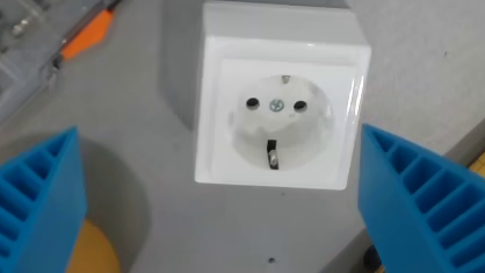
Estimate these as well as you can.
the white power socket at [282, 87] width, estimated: 6.1 centimeters
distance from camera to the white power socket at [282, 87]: 27.2 centimeters
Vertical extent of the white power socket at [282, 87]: 5.0 centimeters
